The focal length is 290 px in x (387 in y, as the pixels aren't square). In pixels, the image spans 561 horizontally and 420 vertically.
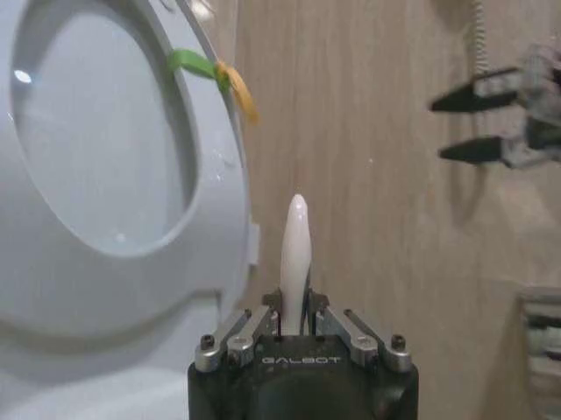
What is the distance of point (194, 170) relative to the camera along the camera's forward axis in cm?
43.3

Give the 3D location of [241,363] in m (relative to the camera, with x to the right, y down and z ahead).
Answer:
(-0.018, 0.047, 0.120)

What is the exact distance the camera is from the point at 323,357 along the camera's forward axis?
12.5cm

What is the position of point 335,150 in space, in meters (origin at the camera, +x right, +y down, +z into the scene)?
(0.136, -0.128, 0.751)

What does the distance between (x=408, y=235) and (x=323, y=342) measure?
1.813 ft

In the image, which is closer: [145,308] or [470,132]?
[145,308]

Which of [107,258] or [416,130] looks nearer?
[107,258]

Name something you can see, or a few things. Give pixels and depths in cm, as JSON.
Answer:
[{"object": "toilet brush", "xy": [295, 254], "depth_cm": 19.4}]

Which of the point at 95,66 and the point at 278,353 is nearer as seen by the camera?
the point at 278,353

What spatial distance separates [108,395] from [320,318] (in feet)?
0.941

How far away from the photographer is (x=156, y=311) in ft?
1.198

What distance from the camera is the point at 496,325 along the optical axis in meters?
0.522

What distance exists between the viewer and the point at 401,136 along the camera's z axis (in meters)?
0.654

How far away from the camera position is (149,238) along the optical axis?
400 mm

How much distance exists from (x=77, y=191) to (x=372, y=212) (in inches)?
22.44

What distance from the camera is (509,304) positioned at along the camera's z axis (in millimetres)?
514

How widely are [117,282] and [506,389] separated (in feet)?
2.097

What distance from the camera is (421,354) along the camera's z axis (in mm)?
590
